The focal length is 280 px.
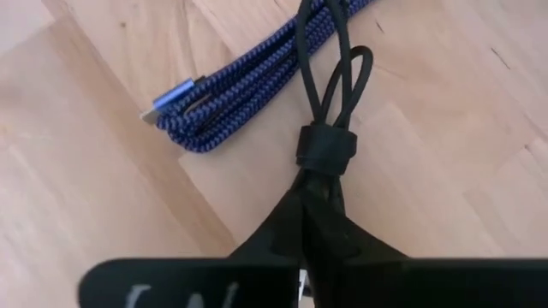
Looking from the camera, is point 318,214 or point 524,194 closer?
point 318,214

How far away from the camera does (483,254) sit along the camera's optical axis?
4.60 inches

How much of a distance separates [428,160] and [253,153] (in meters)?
0.072

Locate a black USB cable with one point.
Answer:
(346, 79)

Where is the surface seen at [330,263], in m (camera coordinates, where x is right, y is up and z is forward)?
(0.013, -0.026, 0.067)

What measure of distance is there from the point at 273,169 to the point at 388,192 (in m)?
0.048

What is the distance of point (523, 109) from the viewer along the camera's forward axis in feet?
0.384

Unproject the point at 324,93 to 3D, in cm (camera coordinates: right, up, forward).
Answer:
(2.0, 2.6, 11.3)

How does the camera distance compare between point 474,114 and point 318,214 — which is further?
point 474,114

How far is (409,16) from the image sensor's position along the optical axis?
114 millimetres

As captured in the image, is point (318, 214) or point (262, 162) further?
point (262, 162)

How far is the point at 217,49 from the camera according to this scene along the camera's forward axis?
0.358ft

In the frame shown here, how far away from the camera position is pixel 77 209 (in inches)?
4.03

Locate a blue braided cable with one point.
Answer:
[241, 85]

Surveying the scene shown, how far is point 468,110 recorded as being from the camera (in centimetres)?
11.5

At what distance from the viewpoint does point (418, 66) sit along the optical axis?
0.369 feet

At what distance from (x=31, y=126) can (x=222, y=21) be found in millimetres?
80

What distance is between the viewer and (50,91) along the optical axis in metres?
0.100

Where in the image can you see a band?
(326, 149)

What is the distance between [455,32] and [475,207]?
74mm
